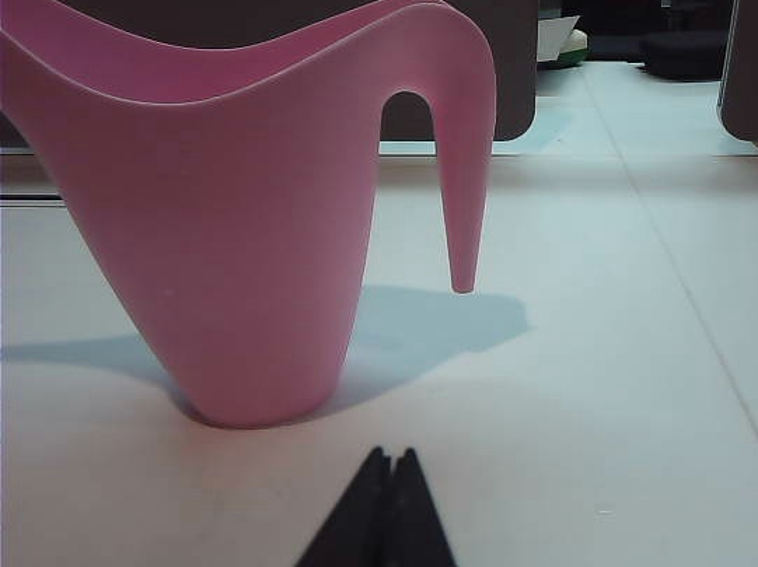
**Which way would a fan aimed from the tall pink plastic watering can located at (x=240, y=216) at the thin hooked handle located at (x=464, y=161) push the air, left or right as seen by the camera?**
right

**With x counting up from the image's left edge, would assigning the tall pink plastic watering can located at (x=240, y=216)'s x to the thin hooked handle located at (x=464, y=161) by mistake give an x that is too large or too small?**
too small

